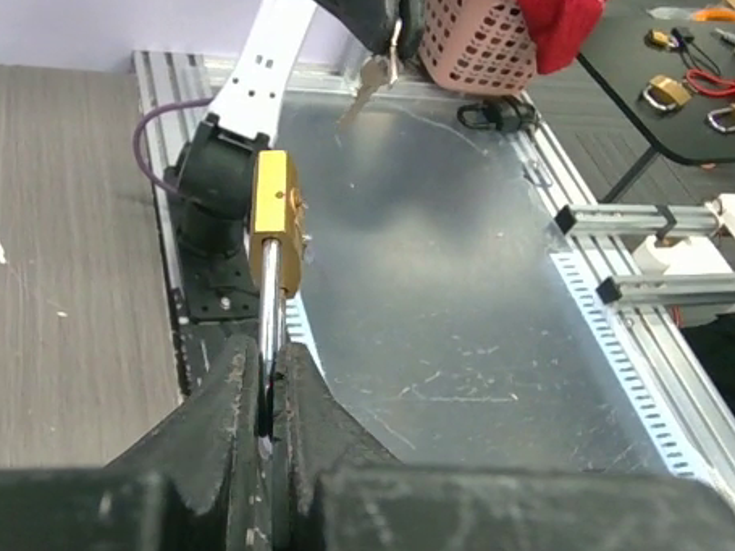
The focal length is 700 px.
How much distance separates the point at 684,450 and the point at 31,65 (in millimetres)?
835

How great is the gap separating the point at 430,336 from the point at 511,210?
25.6 centimetres

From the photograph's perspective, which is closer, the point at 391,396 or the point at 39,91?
the point at 391,396

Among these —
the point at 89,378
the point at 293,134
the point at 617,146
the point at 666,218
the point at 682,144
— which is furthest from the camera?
the point at 617,146

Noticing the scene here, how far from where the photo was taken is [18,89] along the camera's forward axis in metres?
0.745

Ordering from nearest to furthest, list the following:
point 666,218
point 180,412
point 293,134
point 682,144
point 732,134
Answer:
1. point 180,412
2. point 293,134
3. point 666,218
4. point 682,144
5. point 732,134

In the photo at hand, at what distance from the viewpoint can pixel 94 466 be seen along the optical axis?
1.731 feet

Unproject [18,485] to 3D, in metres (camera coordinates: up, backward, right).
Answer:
(-0.010, -0.032, -0.017)

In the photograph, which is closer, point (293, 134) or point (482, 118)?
point (293, 134)

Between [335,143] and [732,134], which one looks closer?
[335,143]

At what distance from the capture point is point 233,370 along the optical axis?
0.116 meters

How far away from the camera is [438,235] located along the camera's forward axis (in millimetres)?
832

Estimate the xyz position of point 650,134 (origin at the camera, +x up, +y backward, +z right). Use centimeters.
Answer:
(22.6, -118.8, 44.7)

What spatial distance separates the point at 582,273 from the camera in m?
0.878

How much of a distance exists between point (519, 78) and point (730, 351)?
49.6 cm

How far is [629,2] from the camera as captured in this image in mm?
3516

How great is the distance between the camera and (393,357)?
2.285 feet

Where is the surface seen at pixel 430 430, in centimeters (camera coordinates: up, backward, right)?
(-14.3, -66.0, 5.6)

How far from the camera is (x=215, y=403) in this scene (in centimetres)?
10.0

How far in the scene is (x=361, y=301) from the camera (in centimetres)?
72.8

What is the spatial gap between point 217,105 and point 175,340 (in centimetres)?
21.4

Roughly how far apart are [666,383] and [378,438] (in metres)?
0.362

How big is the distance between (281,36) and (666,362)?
560mm
